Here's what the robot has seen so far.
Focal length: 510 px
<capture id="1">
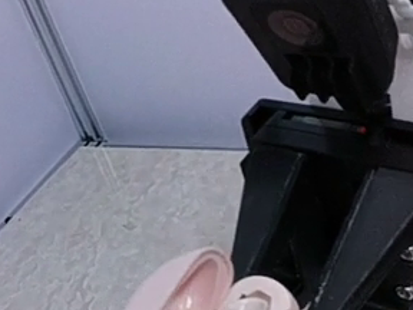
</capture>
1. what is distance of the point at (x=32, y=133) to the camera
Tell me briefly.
86.1 cm, roughly.
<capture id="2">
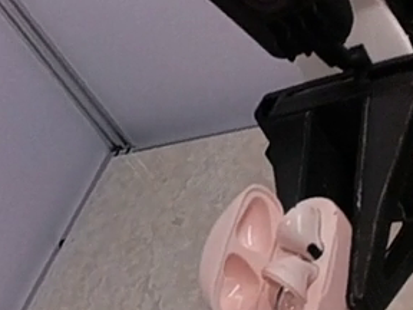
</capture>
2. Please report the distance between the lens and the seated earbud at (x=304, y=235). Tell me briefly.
Looks like 15.4 cm.
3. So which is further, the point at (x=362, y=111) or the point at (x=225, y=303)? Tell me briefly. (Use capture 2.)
The point at (x=362, y=111) lies farther out.
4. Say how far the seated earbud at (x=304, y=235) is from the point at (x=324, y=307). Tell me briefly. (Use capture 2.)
About 2.4 cm, straight-line.
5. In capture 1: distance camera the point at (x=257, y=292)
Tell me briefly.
It's about 13.4 cm away.
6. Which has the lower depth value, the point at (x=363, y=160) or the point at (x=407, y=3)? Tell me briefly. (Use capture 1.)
Pretty sure it's the point at (x=407, y=3).
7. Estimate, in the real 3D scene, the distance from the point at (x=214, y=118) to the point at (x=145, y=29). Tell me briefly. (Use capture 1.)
The distance is about 18.4 cm.
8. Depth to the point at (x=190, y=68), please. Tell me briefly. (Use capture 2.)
Around 84.2 cm.
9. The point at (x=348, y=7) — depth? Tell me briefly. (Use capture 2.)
18.0 cm, roughly.
